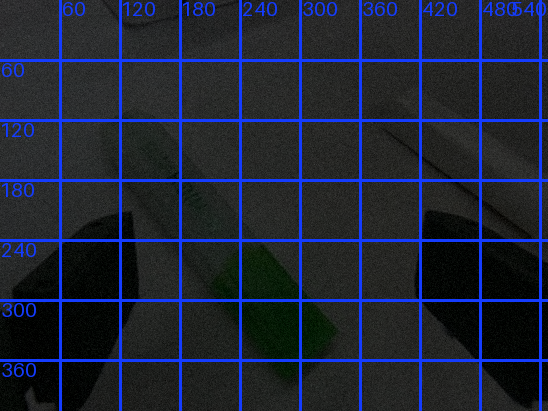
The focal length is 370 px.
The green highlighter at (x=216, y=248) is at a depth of 12.8 cm.
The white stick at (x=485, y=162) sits 17.1 cm from the camera.
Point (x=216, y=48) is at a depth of 20.7 cm.
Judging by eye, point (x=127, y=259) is 9.1 cm from the camera.
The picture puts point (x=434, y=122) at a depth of 17.9 cm.
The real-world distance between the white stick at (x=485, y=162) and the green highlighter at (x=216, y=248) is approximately 12.6 cm.
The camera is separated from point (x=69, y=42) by 18.5 cm.
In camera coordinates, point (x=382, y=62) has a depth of 23.3 cm.
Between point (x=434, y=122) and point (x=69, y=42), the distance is 18.7 cm.
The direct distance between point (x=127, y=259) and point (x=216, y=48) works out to 15.4 cm.
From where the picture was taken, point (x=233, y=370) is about 12.0 cm away.
